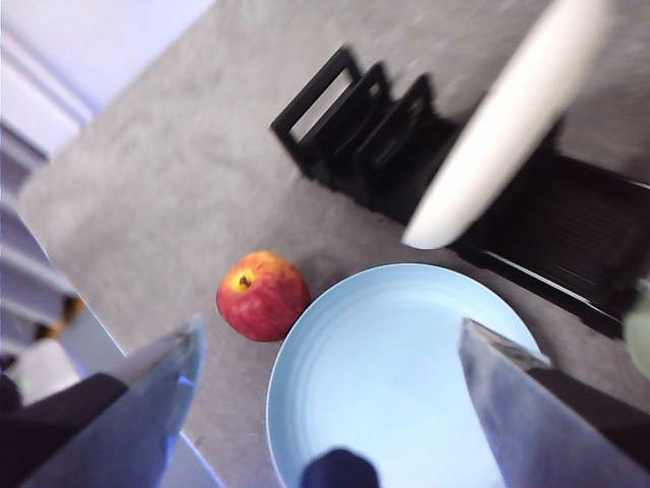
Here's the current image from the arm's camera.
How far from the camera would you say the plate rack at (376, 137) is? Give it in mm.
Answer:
389 mm.
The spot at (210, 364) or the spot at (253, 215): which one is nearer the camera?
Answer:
The spot at (210, 364).
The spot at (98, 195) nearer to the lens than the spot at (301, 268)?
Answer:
No.
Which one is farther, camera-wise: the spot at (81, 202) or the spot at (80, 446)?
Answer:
The spot at (81, 202).
